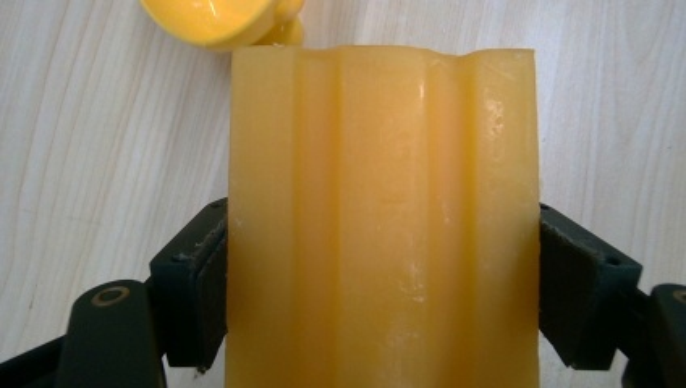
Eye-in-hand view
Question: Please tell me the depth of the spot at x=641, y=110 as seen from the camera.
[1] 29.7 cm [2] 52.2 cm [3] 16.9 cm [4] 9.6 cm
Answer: 3

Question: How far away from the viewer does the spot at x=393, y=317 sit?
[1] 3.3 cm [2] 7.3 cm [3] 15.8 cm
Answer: 2

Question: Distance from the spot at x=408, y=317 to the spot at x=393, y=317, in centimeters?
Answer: 0.3 cm

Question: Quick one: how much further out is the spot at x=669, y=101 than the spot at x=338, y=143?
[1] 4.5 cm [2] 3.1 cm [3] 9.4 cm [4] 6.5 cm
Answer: 3

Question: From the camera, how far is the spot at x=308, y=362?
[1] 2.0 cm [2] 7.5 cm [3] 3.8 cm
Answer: 2

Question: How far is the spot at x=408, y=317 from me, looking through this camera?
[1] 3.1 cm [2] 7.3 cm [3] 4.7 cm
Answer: 2

